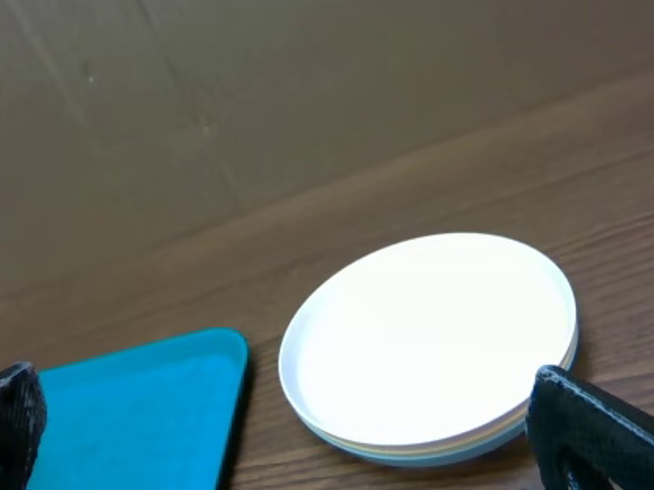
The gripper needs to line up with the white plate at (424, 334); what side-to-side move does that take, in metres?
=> Approximately 0.094 m to the right.
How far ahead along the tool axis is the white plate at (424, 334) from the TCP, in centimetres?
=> About 20.4 cm.
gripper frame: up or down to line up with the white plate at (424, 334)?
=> Shift down.
